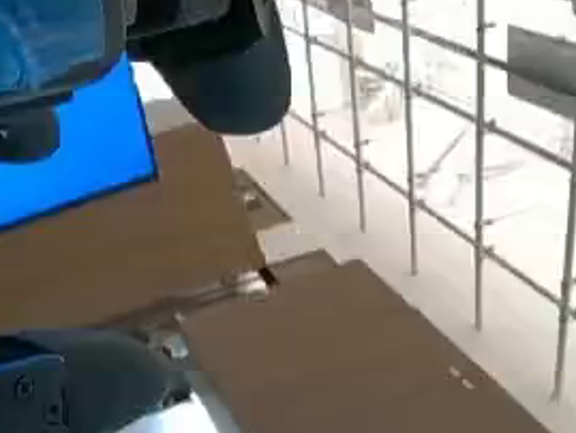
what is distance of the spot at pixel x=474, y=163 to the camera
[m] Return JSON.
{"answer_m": 4.34}
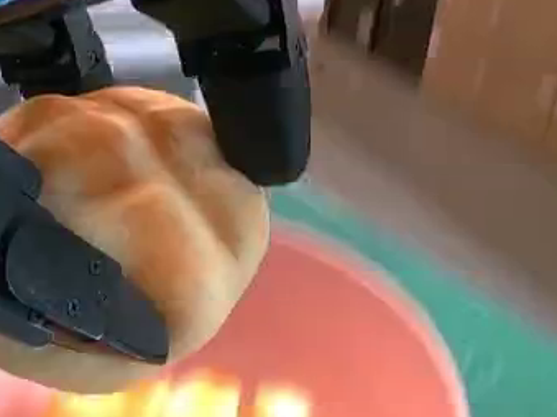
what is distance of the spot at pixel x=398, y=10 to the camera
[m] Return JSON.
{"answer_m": 2.66}
